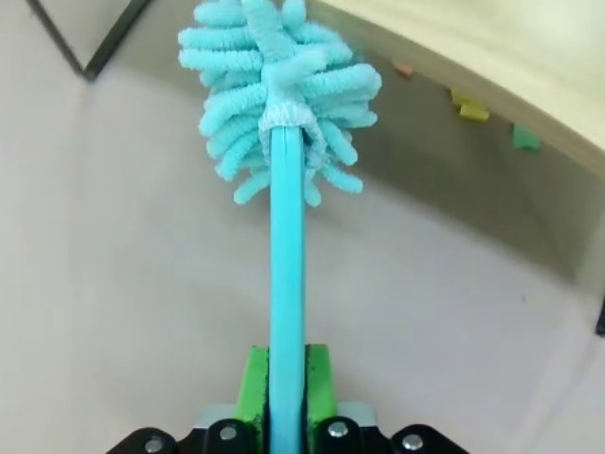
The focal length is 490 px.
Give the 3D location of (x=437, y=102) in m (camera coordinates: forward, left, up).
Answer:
(0.319, -0.092, 0.084)

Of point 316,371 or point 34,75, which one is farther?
point 34,75

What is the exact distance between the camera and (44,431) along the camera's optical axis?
0.861 ft

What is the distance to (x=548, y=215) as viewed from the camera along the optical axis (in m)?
0.305

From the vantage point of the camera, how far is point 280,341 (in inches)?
4.97

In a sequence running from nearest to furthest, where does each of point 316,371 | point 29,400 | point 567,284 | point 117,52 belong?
point 316,371, point 29,400, point 567,284, point 117,52

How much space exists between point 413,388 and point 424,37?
0.207 m

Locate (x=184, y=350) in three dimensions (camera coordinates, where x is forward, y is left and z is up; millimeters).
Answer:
(279, 69, -73)

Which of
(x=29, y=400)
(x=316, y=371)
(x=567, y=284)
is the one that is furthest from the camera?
(x=567, y=284)

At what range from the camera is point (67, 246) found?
0.288 metres

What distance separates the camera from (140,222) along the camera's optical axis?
0.294 m

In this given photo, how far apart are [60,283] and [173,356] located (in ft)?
0.287

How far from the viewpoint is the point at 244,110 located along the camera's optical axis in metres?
0.146

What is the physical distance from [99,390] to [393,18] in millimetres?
258

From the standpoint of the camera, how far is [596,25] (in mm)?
154

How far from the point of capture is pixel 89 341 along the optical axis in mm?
277

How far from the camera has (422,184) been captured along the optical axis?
306 millimetres

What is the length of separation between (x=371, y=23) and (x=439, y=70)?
0.026 m

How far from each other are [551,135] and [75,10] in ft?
1.118

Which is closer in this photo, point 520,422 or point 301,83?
point 301,83

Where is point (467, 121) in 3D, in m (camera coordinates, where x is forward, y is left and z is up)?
(0.317, -0.113, 0.071)

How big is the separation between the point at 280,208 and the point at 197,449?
6.7 cm

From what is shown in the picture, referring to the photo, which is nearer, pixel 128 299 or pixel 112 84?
pixel 128 299
